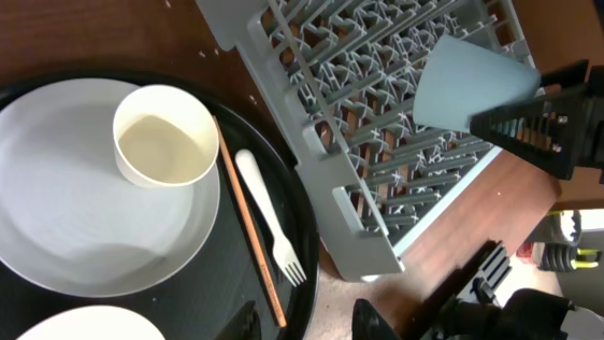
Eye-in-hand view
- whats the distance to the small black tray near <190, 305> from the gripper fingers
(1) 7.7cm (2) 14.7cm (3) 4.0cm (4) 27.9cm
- 4
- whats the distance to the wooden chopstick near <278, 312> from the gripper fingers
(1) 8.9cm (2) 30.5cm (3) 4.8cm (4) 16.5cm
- 2
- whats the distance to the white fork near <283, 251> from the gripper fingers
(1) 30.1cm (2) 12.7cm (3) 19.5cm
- 1
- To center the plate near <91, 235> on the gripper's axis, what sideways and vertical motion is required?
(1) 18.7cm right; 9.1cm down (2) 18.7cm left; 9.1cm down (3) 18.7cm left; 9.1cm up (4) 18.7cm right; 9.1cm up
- 2
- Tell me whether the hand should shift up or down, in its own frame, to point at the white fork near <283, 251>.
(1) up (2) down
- 2
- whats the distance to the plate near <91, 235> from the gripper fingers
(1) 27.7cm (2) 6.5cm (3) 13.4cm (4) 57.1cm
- 1
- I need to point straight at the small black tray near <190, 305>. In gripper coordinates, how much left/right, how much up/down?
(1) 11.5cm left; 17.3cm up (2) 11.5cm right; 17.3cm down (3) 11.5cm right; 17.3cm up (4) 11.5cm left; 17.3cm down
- 4
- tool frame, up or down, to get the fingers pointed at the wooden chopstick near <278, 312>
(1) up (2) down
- 2
